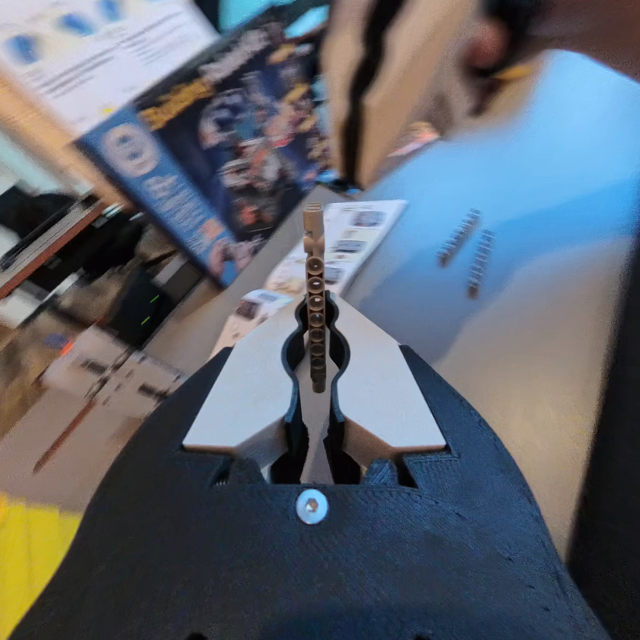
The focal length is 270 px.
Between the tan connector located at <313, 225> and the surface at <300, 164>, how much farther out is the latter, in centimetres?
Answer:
35.9
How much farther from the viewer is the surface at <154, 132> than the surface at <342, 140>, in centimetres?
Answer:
18.9
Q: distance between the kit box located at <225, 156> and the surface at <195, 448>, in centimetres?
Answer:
39.9
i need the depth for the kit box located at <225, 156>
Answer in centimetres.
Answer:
36.0
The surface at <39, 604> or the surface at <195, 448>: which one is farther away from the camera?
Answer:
surface at <195, 448>
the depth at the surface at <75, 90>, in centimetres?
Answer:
33.7
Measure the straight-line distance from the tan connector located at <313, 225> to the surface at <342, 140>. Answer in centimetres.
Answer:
4.1
